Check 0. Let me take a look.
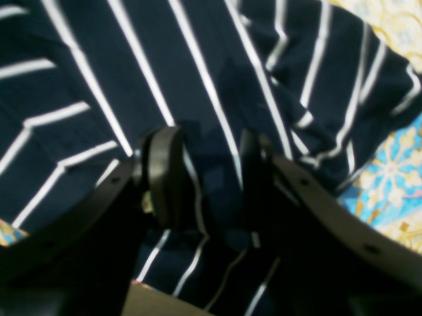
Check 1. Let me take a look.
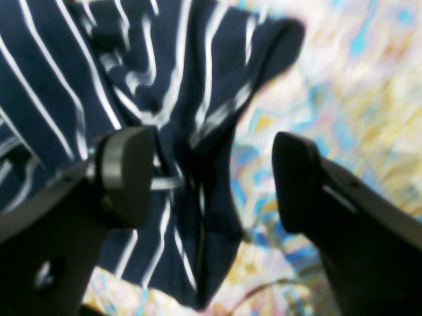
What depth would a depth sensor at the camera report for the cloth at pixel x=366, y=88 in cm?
15.2cm.
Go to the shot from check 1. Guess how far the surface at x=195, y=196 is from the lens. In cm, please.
17.4cm.
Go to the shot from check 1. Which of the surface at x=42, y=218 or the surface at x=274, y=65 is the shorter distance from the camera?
The surface at x=42, y=218.
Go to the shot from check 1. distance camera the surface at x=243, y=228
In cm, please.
17.1cm.
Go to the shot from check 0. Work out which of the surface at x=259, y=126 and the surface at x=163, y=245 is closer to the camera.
The surface at x=259, y=126.
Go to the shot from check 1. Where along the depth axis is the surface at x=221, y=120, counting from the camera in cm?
16.3cm.
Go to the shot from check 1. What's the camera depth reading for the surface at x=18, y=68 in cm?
18.6cm.
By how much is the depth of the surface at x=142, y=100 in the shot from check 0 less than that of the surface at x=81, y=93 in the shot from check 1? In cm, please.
5.7cm.
